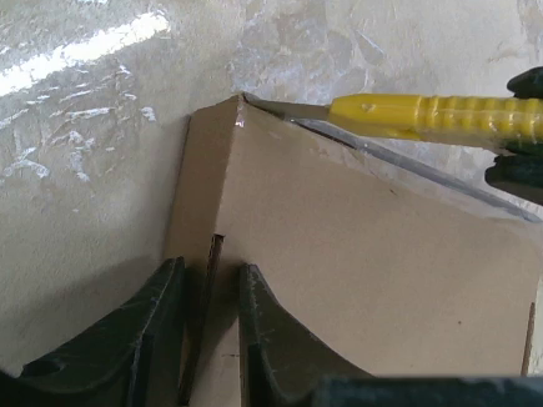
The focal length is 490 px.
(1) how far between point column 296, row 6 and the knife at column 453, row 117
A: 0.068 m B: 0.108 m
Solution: B
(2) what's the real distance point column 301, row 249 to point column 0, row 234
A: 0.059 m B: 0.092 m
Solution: B
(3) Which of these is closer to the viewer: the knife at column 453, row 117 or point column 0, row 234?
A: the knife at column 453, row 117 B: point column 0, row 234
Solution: A
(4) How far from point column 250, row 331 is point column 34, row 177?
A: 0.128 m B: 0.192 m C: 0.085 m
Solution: C
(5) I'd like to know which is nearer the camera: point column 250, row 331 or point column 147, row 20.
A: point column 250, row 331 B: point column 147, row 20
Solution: A
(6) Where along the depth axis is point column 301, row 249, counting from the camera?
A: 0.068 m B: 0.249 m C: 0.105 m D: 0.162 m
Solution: D
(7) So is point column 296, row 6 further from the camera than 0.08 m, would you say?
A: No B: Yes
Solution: B
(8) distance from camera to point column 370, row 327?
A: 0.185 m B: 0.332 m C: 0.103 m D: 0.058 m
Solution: A
